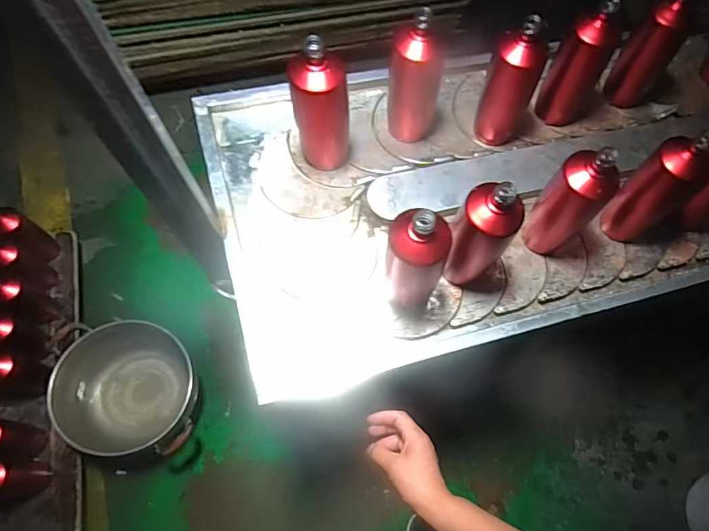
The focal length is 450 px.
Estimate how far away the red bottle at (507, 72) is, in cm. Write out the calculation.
Edges: (534, 14), (490, 146)
True span ≈ 22.1 cm
Apparent span = √((534 − 490)² + (146 − 14)²) = 139 px
Distance from the camera = focal length × true span / apparent span = 450 × 22.1 / 139 = 71.5 cm
